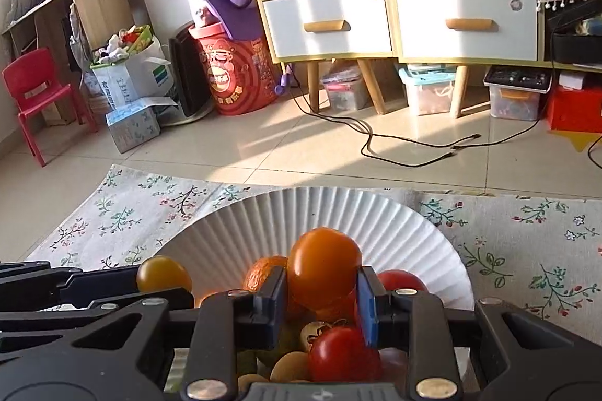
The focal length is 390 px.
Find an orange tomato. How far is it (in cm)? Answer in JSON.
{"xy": [325, 260], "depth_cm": 13.4}
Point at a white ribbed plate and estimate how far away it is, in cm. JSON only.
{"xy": [218, 249], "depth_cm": 26.2}
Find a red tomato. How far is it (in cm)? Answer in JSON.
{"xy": [339, 355], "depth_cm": 16.1}
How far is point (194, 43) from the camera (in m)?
1.247
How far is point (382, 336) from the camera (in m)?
0.096
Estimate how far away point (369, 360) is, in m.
0.160
